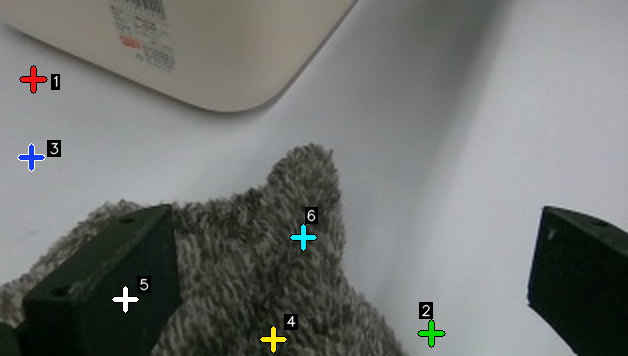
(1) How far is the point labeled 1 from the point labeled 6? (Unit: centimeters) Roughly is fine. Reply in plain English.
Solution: Straight-line distance, the point labeled 1 to the point labeled 6: 17 cm.
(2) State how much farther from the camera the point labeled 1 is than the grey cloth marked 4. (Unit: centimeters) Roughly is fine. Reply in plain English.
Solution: The point labeled 1 sits deeper in the scene than the grey cloth marked 4, by 11 cm.
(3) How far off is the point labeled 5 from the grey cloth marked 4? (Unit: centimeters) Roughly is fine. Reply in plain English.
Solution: The grey cloth marked 4 and the point labeled 5 sit about 5 cm from each other.
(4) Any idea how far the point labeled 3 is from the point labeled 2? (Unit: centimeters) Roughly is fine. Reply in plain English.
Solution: A straight line from the point labeled 3 to the point labeled 2 would be 18 cm long.
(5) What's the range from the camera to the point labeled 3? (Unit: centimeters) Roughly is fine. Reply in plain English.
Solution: The point labeled 3 is at a depth of 19 cm.
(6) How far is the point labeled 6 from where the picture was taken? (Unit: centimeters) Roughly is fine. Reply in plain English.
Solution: The estimated depth of the point labeled 6 from the camera is 13 cm.
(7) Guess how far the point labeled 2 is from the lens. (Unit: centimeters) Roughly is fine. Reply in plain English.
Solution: The point labeled 2 is at a depth of 16 cm.
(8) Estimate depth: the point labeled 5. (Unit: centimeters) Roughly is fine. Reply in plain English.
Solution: From the lens, the point labeled 5 is about 7 cm away.
